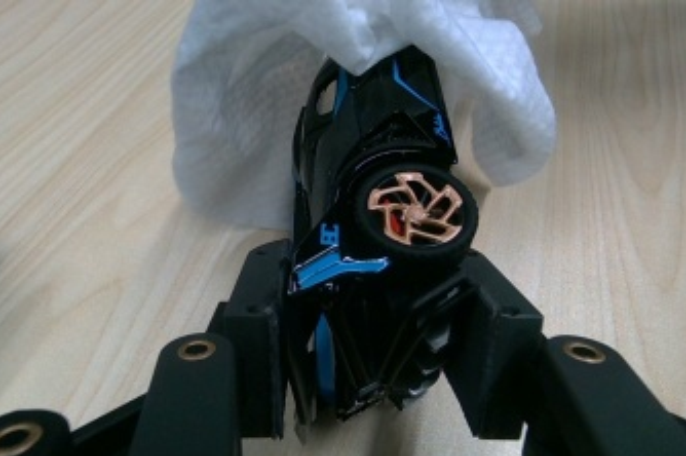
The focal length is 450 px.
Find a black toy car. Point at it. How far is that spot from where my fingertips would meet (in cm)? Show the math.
Where the fingertips would meet: at (360, 276), depth ≈ 11.4 cm
Black toy car: at (385, 206), depth ≈ 6.9 cm
Ahead = object depth - fingertip depth = 6.9 - 11.4 = -4.5 cm
Right of the fingertips ≈ 0.0 cm
Down from the fingertips ≈ -1.4 cm
Straight-line distance = √(ahead² + right² + down²) = √((-4.5)² + 0.0² + (-1.4)²) = 4.7 cm
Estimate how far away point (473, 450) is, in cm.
11.5
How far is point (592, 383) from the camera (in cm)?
6.1
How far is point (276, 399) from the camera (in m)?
0.076
